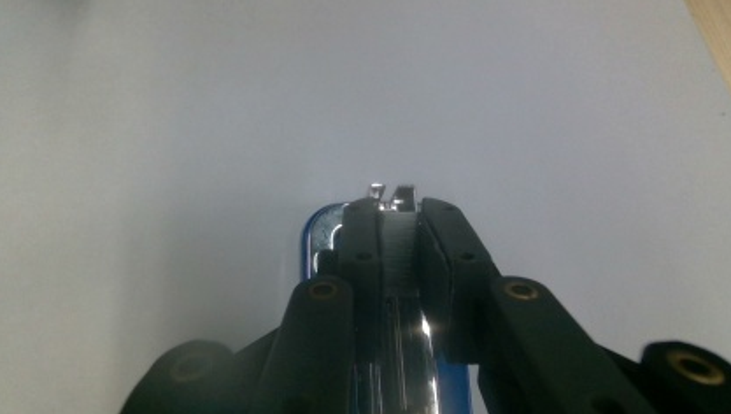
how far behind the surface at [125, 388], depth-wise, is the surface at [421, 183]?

3.8 centimetres

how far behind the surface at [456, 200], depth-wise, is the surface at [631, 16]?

5.2 centimetres

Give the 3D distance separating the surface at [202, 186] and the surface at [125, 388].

7.6 centimetres

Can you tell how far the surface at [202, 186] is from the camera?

15.4 centimetres

